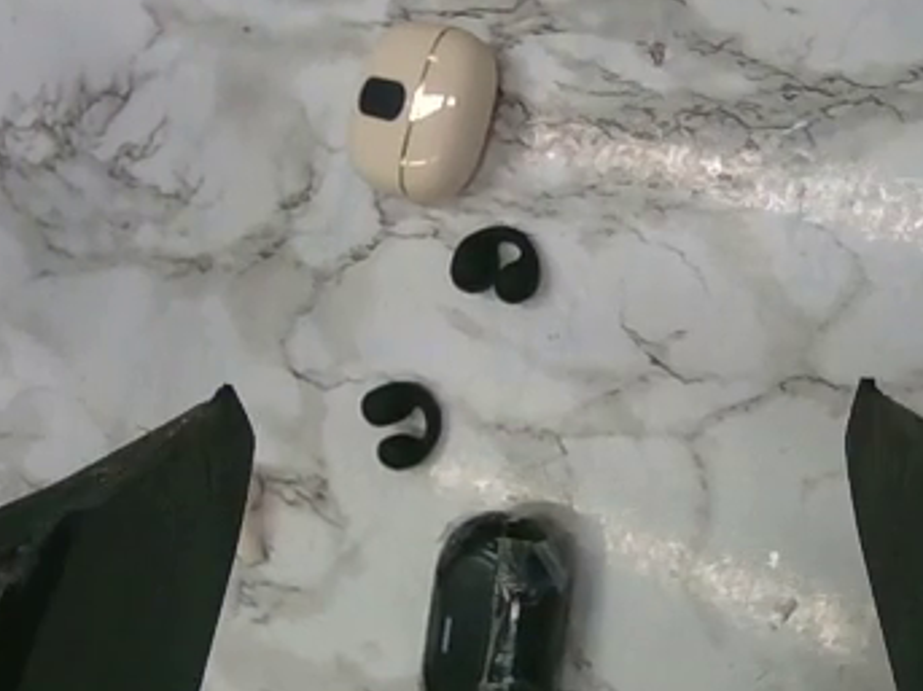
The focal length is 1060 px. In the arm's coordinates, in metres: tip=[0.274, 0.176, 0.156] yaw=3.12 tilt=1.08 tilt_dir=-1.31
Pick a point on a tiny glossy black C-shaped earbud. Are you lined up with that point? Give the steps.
Tiny glossy black C-shaped earbud: pixel (477, 267)
Where the gripper would land if lowered vertically: (823, 419)
Offset right in the image: about -0.098 m
Offset up in the image: about 0.046 m
Image right, in the arm's axes = (cos(yaw), sin(yaw)) = (cos(3.12), sin(3.12)) = (-1.000, 0.022)
Image up, in the arm's axes = (-sin(yaw), cos(yaw)) = (-0.022, -1.000)
Move = offset right * image right + offset up * image up = -0.098 * (-1.000, 0.022) + 0.046 * (-0.022, -1.000) = (0.097, -0.048) m
Goal = tip + move = (0.274, 0.176) + (0.097, -0.048) = (0.371, 0.128) m
Distance to move = sqrt(0.097^2 + (-0.048)^2) = 0.108 m
Lined up (within 0.02 m)? 0.108 >= 0.02, so no
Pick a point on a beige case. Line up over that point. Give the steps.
Beige case: pixel (415, 154)
Where the gripper would land if lowered vertically: (823, 419)
Offset right in the image: about -0.111 m
Offset up in the image: about 0.079 m
Image right, in the arm's axes = (cos(yaw), sin(yaw)) = (cos(3.12), sin(3.12)) = (-1.000, 0.022)
Image up, in the arm's axes = (-sin(yaw), cos(yaw)) = (-0.022, -1.000)
Move = offset right * image right + offset up * image up = -0.111 * (-1.000, 0.022) + 0.079 * (-0.022, -1.000) = (0.109, -0.081) m
Goal = tip + move = (0.274, 0.176) + (0.109, -0.081) = (0.383, 0.095) m
Distance to move = sqrt(0.109^2 + (-0.081)^2) = 0.136 m
Lined up before the move (within 0.02 m)? 0.136 >= 0.02, so no
